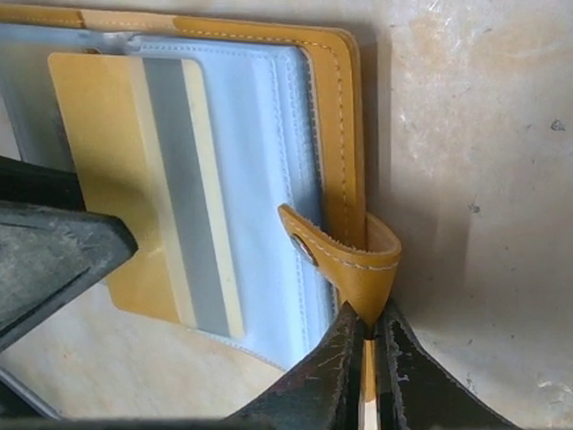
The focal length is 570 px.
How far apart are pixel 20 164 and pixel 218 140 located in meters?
0.09

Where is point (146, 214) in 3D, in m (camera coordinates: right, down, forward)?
(-0.041, 0.000, 0.181)

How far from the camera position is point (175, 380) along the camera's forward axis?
0.806ft

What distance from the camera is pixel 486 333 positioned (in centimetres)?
12.9

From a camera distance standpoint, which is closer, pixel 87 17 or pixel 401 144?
pixel 401 144

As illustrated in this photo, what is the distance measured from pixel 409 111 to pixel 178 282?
98 mm

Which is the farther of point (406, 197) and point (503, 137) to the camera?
point (406, 197)

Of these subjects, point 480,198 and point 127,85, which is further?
point 127,85

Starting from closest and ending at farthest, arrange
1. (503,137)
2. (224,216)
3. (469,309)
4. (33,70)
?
1. (503,137)
2. (469,309)
3. (224,216)
4. (33,70)

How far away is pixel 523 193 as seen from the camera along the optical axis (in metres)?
0.11

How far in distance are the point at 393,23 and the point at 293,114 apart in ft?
0.10

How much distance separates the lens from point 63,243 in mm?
168

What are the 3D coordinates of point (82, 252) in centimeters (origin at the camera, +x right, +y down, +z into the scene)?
(-5.5, 1.0, 16.8)

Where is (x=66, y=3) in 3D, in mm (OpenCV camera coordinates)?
(-67, -66, 193)

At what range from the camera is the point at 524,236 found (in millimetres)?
113

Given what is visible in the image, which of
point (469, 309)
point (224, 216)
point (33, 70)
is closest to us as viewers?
point (469, 309)

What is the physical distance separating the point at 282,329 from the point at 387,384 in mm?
81

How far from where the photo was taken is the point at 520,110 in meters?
0.10

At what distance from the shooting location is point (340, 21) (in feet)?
0.41

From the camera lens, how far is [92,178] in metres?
0.19

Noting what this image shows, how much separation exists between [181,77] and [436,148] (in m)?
0.07

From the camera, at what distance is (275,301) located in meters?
0.16
